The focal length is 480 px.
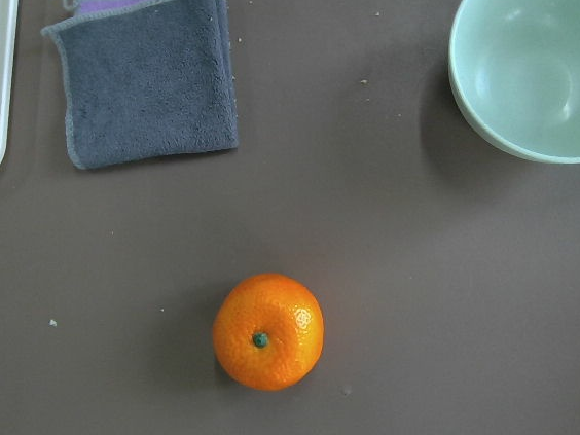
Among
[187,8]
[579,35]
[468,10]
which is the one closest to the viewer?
[468,10]

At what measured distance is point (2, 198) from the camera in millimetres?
365

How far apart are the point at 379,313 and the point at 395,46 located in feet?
0.627

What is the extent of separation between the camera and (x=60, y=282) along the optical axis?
35.5cm

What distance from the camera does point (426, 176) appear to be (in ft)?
1.096

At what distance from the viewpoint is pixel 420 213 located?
13.09 inches

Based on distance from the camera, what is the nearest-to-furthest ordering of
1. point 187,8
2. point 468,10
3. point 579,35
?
point 468,10
point 579,35
point 187,8

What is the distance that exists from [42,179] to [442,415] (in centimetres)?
33.7

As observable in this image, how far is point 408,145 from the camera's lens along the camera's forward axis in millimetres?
337

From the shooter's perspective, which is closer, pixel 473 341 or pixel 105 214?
pixel 473 341

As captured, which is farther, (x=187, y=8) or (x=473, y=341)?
(x=187, y=8)

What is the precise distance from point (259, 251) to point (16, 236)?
18.6 cm

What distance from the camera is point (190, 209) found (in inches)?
13.78

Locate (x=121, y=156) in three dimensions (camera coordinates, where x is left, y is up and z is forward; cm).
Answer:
(12.1, 4.4, 34.5)

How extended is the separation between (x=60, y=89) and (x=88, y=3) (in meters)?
0.068

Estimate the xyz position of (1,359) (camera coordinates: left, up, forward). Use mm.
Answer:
(214, -105, 354)

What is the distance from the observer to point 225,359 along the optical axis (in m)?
0.288

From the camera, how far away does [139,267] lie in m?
0.350

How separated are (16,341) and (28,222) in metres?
0.089

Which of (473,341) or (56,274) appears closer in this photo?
(473,341)

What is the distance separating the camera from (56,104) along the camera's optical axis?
14.47 inches

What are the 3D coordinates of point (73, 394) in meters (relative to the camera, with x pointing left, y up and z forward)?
(0.157, -0.129, 0.346)

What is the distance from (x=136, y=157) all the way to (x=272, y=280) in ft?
0.452
